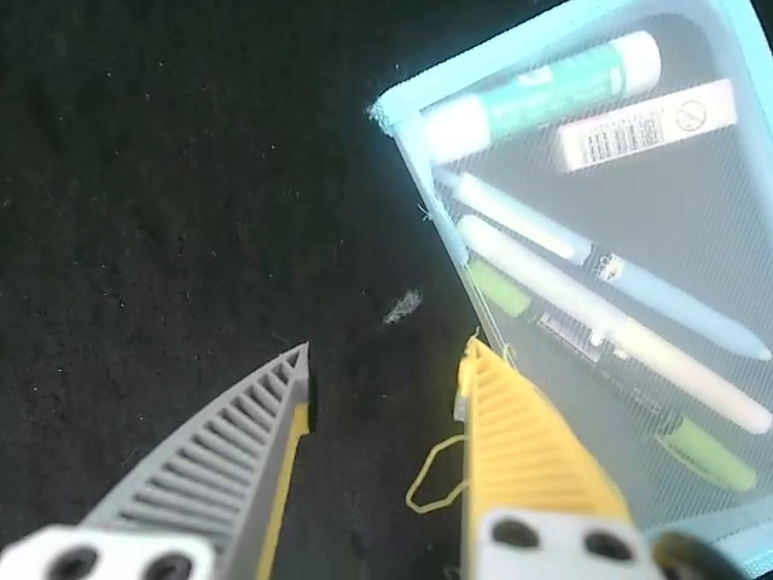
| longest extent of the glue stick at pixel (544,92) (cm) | 8 |
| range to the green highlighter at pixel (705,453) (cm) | 20 |
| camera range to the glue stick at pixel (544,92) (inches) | 8 |
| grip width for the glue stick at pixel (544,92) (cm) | 2 |
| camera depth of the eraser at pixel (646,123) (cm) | 19 |
